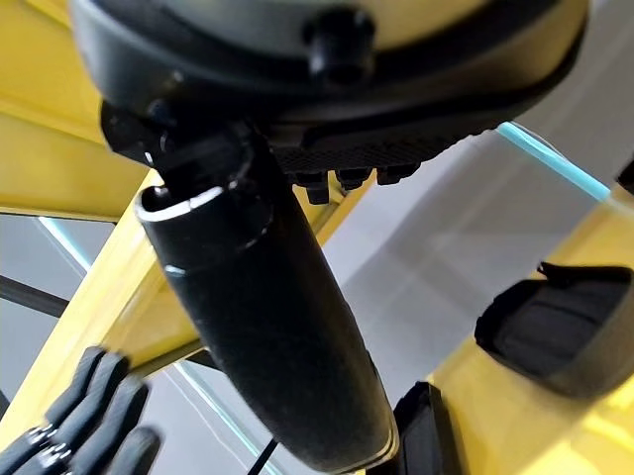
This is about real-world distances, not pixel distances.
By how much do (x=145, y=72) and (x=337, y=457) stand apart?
9.2 cm

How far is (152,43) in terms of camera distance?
0.147 feet

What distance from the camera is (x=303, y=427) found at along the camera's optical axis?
2.77 inches

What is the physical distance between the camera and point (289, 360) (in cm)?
6.1

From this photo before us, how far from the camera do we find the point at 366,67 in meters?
0.05

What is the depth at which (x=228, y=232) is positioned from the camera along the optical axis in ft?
0.17

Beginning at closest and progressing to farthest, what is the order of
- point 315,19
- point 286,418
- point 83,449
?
point 315,19, point 286,418, point 83,449

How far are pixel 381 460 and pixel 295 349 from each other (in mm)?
51

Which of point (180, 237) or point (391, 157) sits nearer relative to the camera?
point (180, 237)

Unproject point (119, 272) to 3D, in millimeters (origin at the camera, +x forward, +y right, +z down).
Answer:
(234, -154, 21)

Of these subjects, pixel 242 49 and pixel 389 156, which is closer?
pixel 242 49

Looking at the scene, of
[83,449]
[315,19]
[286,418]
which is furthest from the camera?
[83,449]

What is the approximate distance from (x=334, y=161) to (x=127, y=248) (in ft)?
0.72

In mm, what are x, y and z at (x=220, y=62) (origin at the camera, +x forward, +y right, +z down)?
(46, -15, -28)

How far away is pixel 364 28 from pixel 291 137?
0.02 meters

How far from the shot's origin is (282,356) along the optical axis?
0.06m

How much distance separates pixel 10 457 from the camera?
5.81 inches

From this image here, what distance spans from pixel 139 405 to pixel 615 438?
31.4 centimetres

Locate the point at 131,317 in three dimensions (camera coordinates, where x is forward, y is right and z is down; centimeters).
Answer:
(24.5, -15.1, 5.9)

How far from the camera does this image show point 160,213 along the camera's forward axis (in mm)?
51

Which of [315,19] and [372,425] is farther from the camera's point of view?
[372,425]

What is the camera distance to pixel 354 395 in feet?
0.23

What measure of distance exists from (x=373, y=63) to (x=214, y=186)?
34 mm
